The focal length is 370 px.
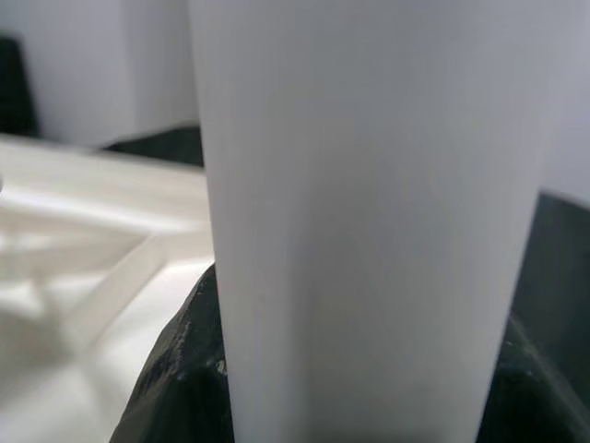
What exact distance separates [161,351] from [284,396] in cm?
2.2

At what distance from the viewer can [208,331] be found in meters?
0.06

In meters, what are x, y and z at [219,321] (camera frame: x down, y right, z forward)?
(0.018, -0.013, 0.063)

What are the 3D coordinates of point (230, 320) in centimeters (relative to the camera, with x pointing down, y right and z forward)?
(1.6, -1.0, 5.6)

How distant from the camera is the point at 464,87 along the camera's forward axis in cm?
4.6

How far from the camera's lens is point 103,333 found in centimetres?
27.0

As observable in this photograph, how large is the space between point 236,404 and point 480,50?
0.06m

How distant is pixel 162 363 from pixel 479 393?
0.164ft

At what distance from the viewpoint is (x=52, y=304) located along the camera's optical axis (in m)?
0.29

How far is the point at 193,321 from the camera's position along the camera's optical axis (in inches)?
2.53

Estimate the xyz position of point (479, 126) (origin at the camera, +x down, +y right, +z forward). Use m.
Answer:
(-0.011, 0.024, 0.048)

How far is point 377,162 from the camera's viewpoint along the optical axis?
4.8cm

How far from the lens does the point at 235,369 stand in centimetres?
5.7

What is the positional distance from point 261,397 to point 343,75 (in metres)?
0.05

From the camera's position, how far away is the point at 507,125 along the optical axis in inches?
1.93

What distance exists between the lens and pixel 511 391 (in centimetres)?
5.7

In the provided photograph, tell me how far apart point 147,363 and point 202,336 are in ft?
0.04
